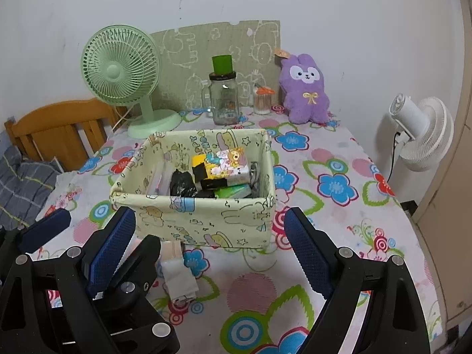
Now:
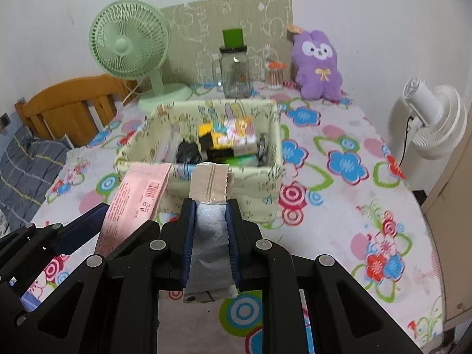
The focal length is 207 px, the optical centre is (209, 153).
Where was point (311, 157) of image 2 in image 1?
[302, 181]
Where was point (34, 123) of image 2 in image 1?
[23, 143]
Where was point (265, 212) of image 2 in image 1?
[259, 239]
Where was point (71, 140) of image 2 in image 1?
[60, 163]
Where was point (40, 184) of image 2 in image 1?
[30, 207]
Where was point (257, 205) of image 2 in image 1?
[252, 233]
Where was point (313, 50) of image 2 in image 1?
[300, 74]
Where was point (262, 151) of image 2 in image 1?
[254, 179]
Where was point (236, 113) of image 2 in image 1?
[227, 143]
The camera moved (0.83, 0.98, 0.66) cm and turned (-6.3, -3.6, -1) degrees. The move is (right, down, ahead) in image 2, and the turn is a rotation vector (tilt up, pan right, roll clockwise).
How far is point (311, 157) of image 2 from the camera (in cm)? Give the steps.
In image 1: (302, 181)
Lens distortion: too large to triangulate
Depth by eye ~ 32.8 cm
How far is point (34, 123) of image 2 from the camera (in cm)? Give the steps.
In image 1: (23, 143)
Lens distortion: too large to triangulate
Depth by eye ~ 93.2 cm
